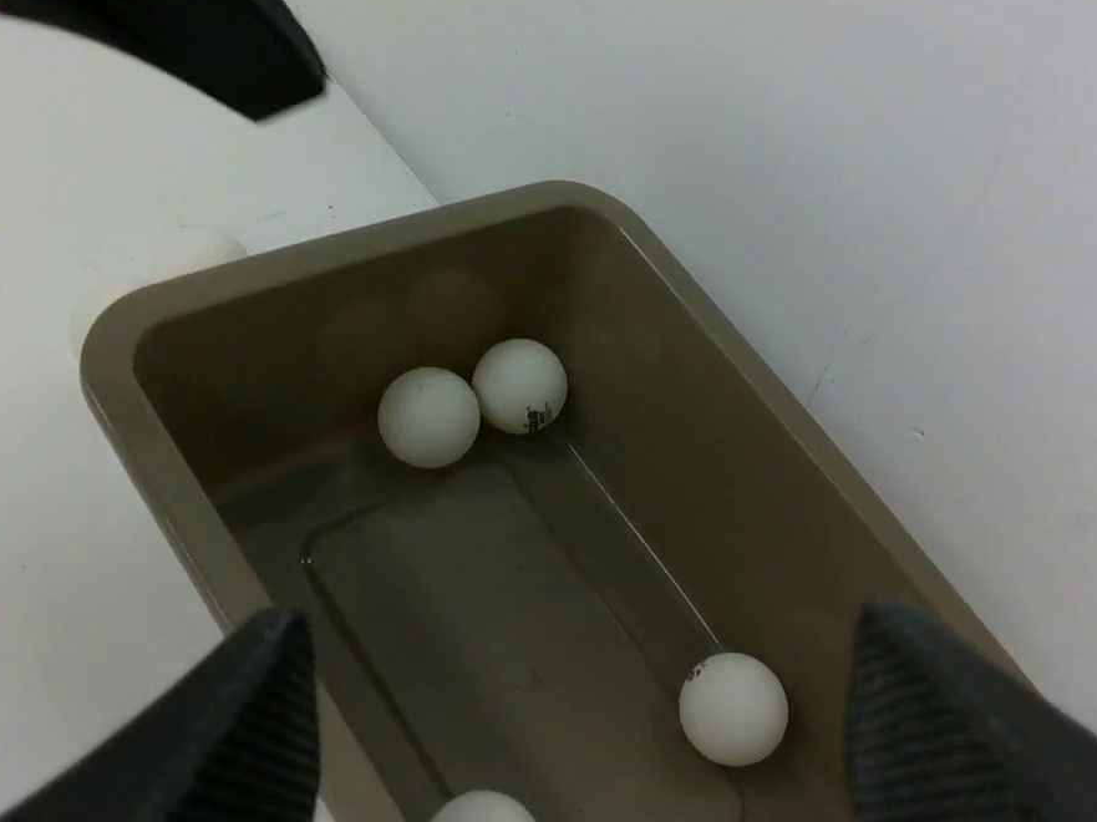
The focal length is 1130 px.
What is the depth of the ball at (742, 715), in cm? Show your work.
Physical span ≈ 3.9 cm
Endpoints: (687, 679), (779, 740)
Span in the image = √((779 − 687)² + (740 − 679)²) = 110 px
Depth = focal length × physical span ÷ span in the image = 1130 × 3.9 ÷ 110 = 40.1 cm
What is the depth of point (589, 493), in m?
0.488
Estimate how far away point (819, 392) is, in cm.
44.4
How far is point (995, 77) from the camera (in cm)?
35.9
